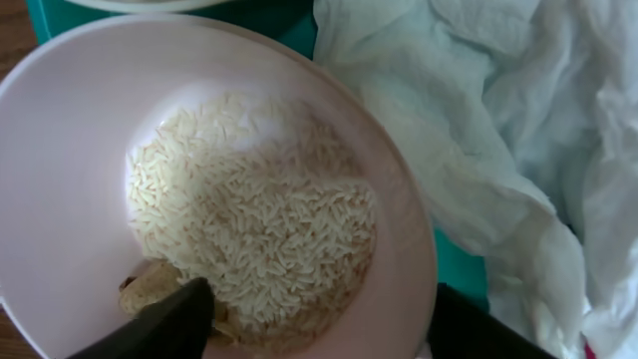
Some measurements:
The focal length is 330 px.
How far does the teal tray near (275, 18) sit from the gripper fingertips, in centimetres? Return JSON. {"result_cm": 8.8}
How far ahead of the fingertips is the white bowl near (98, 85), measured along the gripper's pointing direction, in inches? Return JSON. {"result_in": 0.5}
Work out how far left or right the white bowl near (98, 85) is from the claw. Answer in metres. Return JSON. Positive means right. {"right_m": -0.056}
